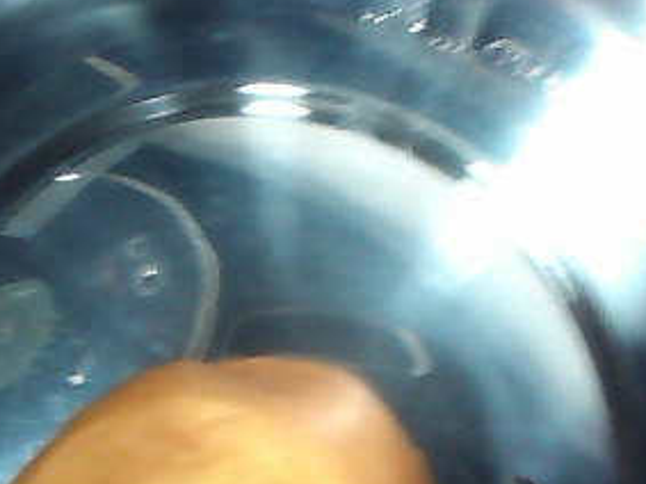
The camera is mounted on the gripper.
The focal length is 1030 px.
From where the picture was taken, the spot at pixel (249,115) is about 197mm away.
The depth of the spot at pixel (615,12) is 152mm.
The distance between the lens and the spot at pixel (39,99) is 185mm.
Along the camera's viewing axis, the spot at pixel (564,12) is 158mm out.
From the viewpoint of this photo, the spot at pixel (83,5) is 174mm away.
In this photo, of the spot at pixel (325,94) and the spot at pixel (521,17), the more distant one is the spot at pixel (325,94).
